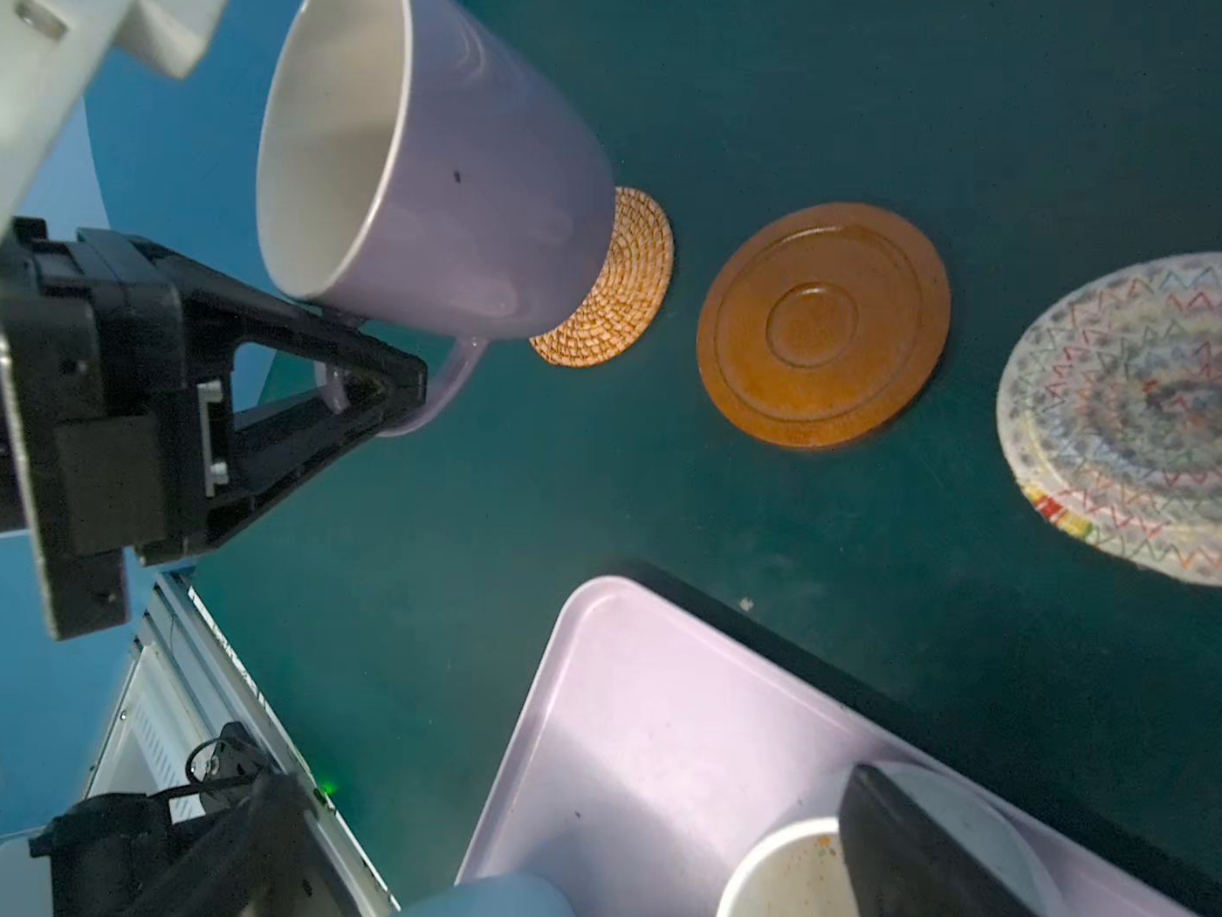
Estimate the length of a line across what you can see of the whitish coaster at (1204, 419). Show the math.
Physical span ~ 10.7 cm
Edge pixels: (1194, 254), (1194, 584)
Apparent span = 584 - 254 = 330 px
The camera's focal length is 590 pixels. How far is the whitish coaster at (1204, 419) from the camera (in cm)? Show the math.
Distance = focal length * physical span / apparent span = 590 * 10.7 / 330 = 19.1 cm
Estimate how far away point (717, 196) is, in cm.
32.3
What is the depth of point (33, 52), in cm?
10.9
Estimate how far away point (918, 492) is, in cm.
24.5
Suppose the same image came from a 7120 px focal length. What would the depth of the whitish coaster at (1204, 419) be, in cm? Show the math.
Distance = focal length * physical span / apparent span = 7120 * 10.7 / 330 = 230.9 cm
